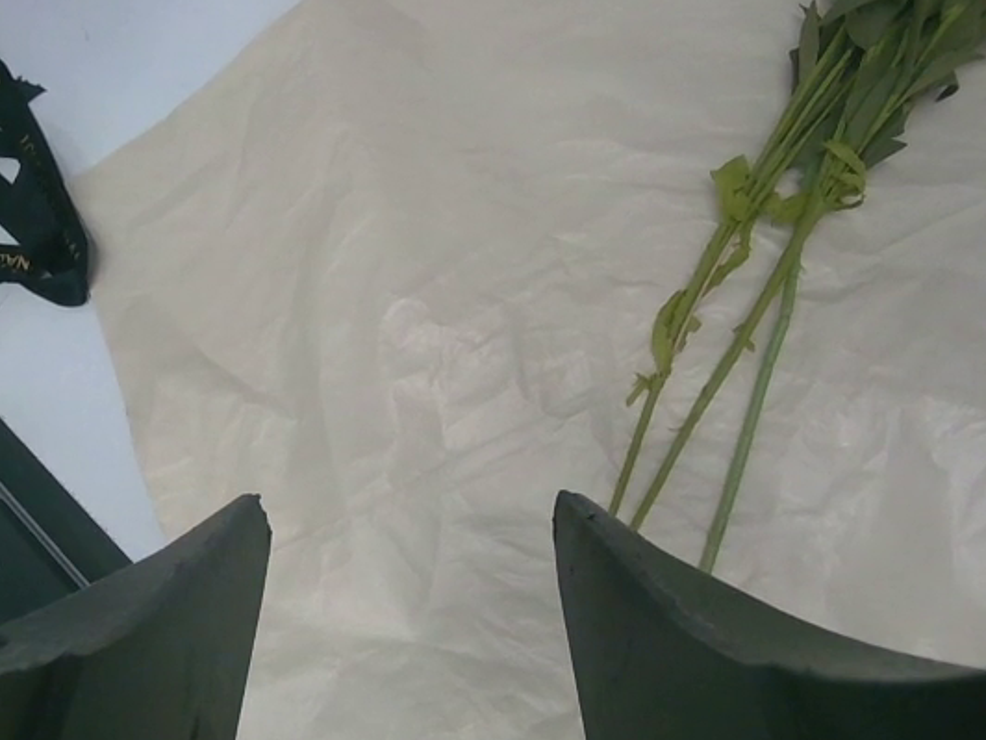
Q1. How far is the black ribbon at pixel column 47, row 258 from the end of the gripper fingers?
A1. 375 mm.

Q2. Give the straight-line distance between the paper at pixel column 397, row 253 and the tool tip.
A2. 251 mm.

